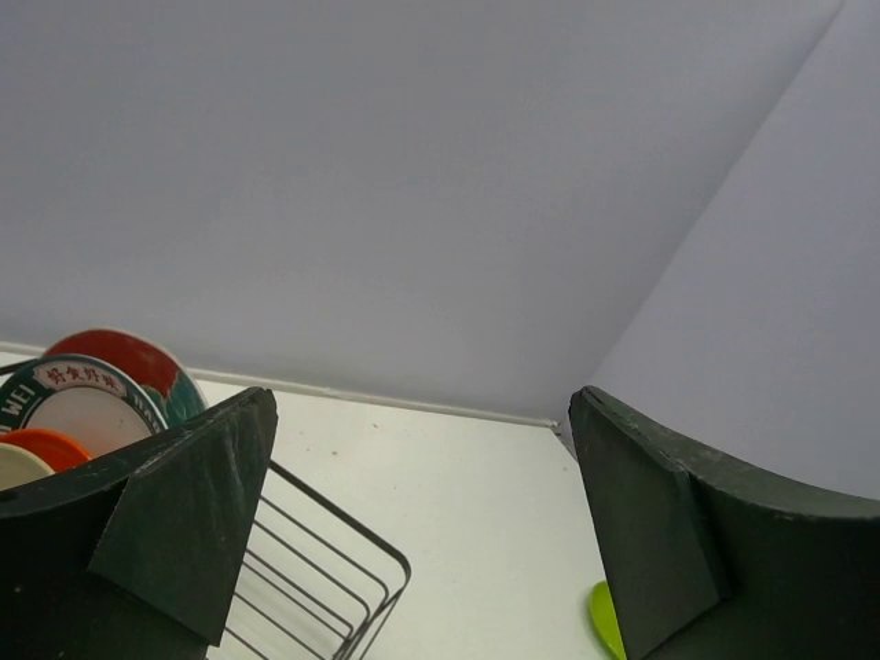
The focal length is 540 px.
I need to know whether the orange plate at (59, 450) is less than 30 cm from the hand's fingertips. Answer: no
